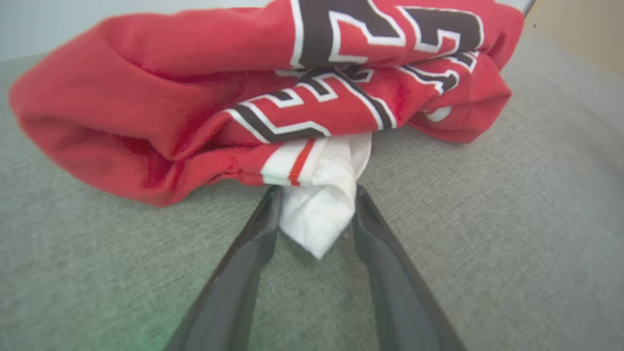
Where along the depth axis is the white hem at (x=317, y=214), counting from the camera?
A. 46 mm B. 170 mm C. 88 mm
C.
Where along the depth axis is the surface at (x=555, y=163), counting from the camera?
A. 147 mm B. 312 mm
A.
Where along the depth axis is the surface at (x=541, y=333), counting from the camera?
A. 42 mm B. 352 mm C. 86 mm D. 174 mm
C.
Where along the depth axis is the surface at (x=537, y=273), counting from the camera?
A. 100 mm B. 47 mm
A.
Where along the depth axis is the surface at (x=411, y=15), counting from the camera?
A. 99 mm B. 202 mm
A.
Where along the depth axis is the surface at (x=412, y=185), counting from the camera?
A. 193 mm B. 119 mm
B.
